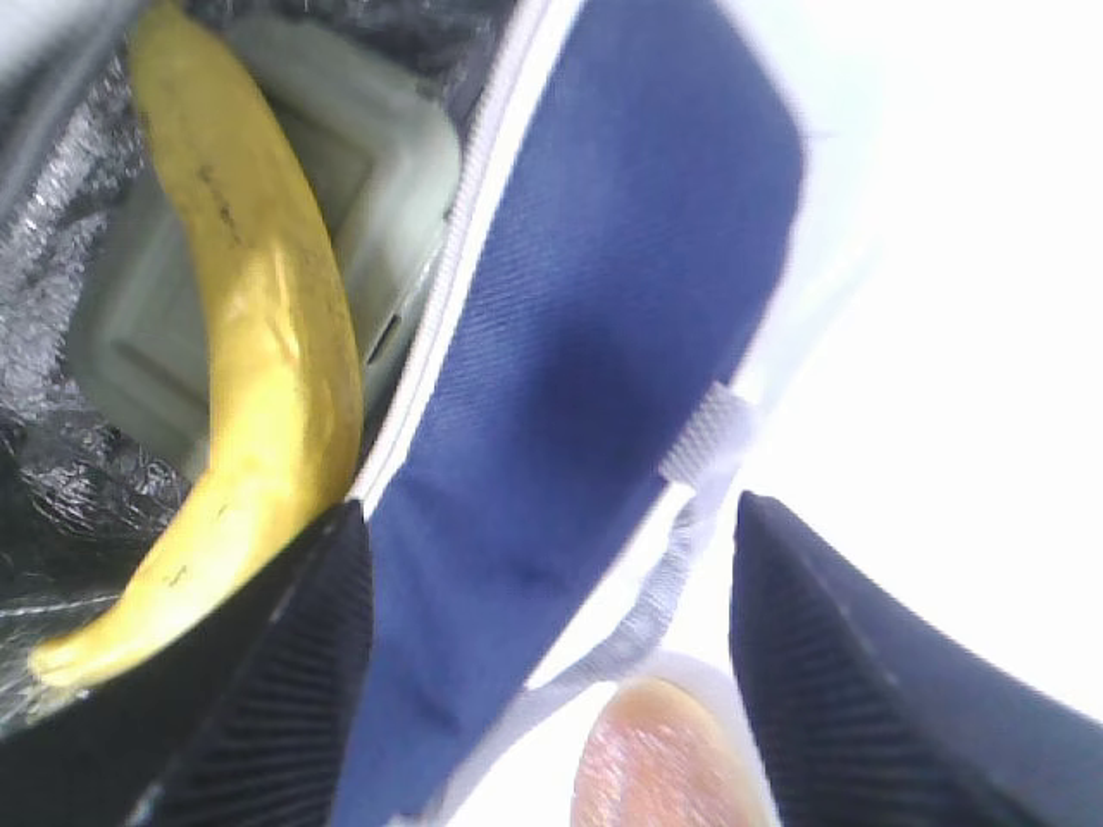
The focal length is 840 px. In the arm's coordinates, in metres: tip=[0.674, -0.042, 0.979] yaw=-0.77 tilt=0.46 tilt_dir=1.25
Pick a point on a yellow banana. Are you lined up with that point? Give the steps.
Yellow banana: pixel (259, 345)
Going straight down, the gripper lands at: (647, 446)
Gap right in the image ≈ -0.096 m
Gap up in the image ≈ 0.034 m
Image right, in the arm's axes = (cos(yaw), sin(yaw)) = (cos(-0.77), sin(-0.77)) = (0.718, -0.696)
Image up, in the arm's axes = (-sin(yaw), cos(yaw)) = (0.696, 0.718)
Move = gap right × image right + gap up × image up = -0.096 × (0.718, -0.696) + 0.034 × (0.696, 0.718) = (-0.045, 0.091) m
Target = tip + move = (0.674, -0.042) + (-0.045, 0.091) = (0.629, 0.049) m
Length of the move = √((-0.045)² + 0.091²) = 0.102 m
Lined up (within 0.02 m)? 0.102 ≥ 0.02, so no
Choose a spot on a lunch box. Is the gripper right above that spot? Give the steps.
Lunch box: pixel (355, 181)
Going straight down, the gripper lands at: (647, 446)
Gap right in the image ≈ -0.086 m
Gap up in the image ≈ 0.086 m
Image right, in the arm's axes = (cos(yaw), sin(yaw)) = (cos(-0.77), sin(-0.77)) = (0.718, -0.696)
Image up, in the arm's axes = (-sin(yaw), cos(yaw)) = (0.696, 0.718)
Move = gap right × image right + gap up × image up = -0.086 × (0.718, -0.696) + 0.086 × (0.696, 0.718) = (-0.002, 0.122) m
Target = tip + move = (0.674, -0.042) + (-0.002, 0.122) = (0.672, 0.080) m
Length of the move = √((-0.002)² + 0.122²) = 0.122 m
Lined up (within 0.02 m)? 0.122 ≥ 0.02, so no
